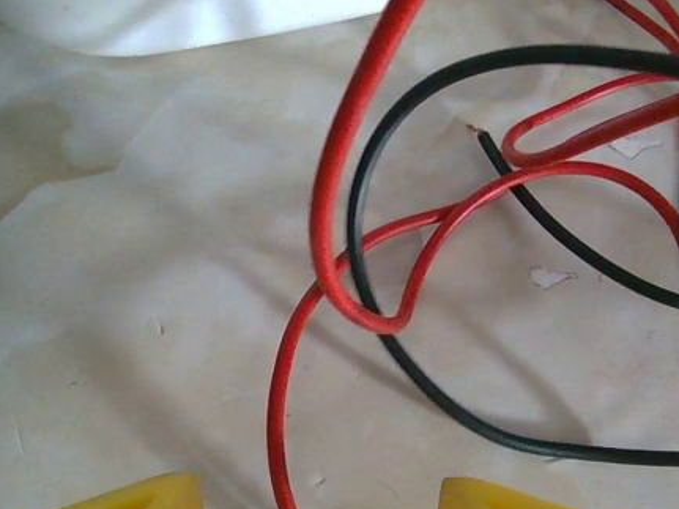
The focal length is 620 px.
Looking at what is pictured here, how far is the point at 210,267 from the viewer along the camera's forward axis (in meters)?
0.134

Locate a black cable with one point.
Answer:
[452,410]

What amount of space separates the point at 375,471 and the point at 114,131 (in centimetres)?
9.6

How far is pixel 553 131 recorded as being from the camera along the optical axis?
171 millimetres

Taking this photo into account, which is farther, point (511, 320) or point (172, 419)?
point (511, 320)

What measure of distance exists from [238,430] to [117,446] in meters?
0.023

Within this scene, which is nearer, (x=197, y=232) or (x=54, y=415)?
(x=54, y=415)

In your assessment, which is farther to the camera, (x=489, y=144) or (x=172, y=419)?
(x=489, y=144)

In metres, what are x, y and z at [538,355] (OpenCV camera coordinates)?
(0.045, 0.023, 0.140)

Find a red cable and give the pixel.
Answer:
(330, 182)

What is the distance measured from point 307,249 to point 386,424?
0.138ft

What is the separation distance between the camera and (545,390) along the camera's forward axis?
13.7cm

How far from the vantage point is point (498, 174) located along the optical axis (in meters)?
0.161

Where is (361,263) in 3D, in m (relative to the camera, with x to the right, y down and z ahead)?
(0.005, 0.002, 0.134)

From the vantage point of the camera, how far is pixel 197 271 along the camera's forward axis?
0.133 m

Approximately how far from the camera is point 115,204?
13.6 centimetres

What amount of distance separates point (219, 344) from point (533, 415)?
0.226 feet

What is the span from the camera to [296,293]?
0.135 meters

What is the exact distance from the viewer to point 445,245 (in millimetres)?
148
